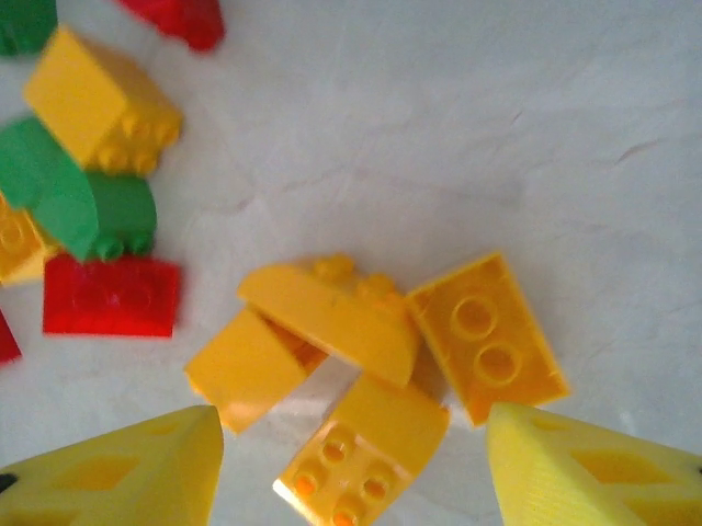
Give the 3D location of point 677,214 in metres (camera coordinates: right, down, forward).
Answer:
(0.102, -0.016, 0.132)

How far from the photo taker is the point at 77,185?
15.7 cm

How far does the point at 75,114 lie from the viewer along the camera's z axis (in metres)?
0.153

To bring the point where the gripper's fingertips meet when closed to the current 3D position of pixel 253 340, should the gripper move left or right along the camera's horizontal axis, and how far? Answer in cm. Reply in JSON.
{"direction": "left", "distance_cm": 3.2}

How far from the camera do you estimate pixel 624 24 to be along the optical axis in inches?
5.10

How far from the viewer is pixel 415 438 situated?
13.2 cm

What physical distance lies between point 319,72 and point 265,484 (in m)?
0.172

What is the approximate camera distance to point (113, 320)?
0.575 ft

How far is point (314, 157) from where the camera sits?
6.40 inches

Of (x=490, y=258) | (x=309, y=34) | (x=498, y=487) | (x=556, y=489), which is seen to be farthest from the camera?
(x=309, y=34)

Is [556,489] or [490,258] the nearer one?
[556,489]

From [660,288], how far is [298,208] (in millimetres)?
126

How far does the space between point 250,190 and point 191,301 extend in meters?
0.056

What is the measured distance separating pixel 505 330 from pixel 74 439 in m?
0.218

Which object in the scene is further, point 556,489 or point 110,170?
point 110,170

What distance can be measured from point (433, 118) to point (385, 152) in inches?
0.79

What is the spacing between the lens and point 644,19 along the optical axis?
128 mm

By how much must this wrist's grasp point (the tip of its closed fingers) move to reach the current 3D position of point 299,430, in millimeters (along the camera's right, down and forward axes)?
(-21, 34, 87)

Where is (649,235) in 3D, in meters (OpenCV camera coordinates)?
(0.096, -0.009, 0.135)

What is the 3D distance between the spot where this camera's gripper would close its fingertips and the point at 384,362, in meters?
0.040

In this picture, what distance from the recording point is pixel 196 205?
18.0 cm

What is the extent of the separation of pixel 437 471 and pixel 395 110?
13.6 centimetres

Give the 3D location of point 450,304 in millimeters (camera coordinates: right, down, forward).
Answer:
(33, 12, 134)

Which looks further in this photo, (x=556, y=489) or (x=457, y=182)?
(x=457, y=182)

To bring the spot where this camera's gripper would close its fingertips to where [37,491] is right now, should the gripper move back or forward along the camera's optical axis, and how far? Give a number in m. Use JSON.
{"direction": "back", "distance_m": 0.033}

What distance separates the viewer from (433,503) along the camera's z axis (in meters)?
0.167

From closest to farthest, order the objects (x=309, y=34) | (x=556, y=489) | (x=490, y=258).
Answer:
1. (x=556, y=489)
2. (x=490, y=258)
3. (x=309, y=34)
